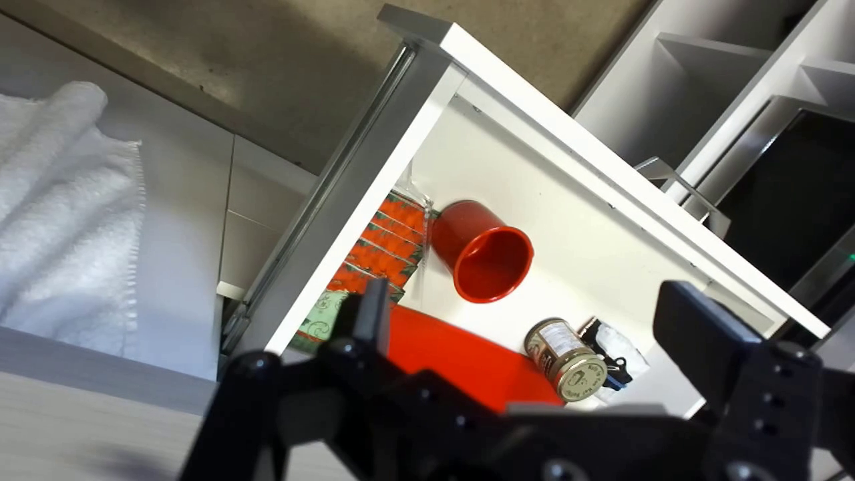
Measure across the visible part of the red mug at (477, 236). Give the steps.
Actual size: about 11.9 cm
Edge pixels: (458, 202), (508, 293)
Size in pixels = sqrt((508 - 458)^2 + (293 - 202)^2) = 104 px
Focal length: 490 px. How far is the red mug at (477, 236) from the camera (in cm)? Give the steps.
Distance from the camera = focal length * actual size / size in pixels = 490 * 11.9 / 104 = 56.1 cm
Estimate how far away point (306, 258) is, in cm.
47.3
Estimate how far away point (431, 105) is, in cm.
39.2
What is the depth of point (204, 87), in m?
1.253
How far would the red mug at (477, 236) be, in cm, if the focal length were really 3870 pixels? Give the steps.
Distance from the camera = focal length * actual size / size in pixels = 3870 * 11.9 / 104 = 442.8 cm
